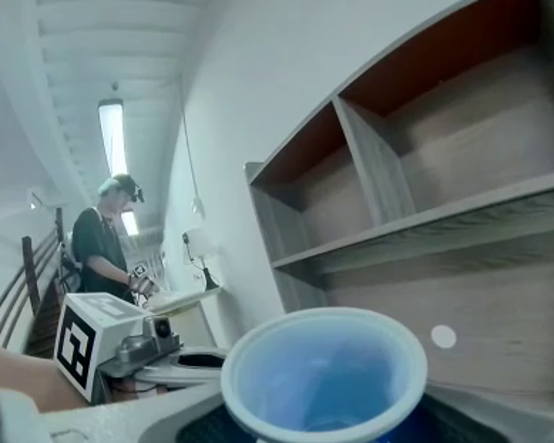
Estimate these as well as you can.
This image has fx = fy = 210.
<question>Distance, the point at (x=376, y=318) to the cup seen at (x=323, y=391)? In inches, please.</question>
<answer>2.1</answer>
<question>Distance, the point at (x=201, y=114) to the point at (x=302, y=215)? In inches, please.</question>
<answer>44.8</answer>
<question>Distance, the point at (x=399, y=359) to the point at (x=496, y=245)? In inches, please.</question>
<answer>11.8</answer>
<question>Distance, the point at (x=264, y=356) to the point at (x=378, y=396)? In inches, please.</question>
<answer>2.6</answer>
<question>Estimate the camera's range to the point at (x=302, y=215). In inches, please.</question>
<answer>23.6</answer>
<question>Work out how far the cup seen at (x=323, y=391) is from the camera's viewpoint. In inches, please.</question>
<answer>3.7</answer>
